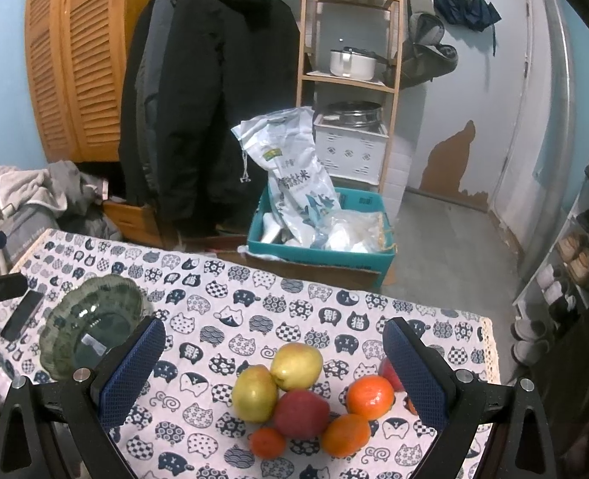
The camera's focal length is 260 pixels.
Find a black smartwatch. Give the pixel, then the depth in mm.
Not in this picture
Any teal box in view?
Yes
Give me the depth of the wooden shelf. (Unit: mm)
649 millimeters
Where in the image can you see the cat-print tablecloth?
(210, 311)
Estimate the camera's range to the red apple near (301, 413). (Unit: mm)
260 millimeters
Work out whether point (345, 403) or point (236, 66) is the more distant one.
Point (236, 66)
